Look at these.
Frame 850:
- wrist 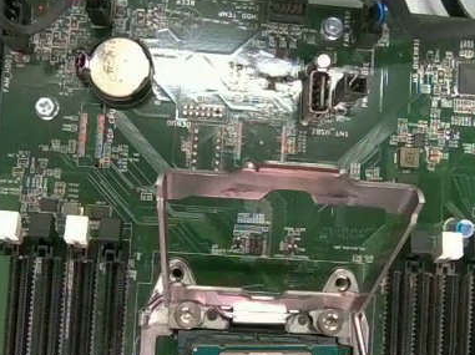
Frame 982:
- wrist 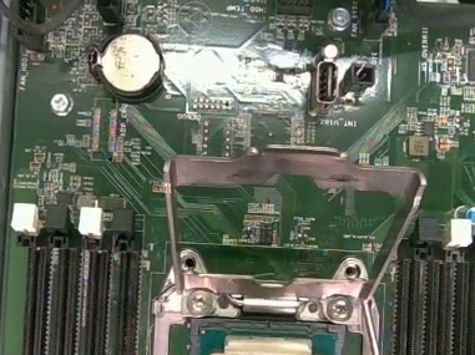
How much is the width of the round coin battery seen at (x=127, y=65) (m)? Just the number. 0.025
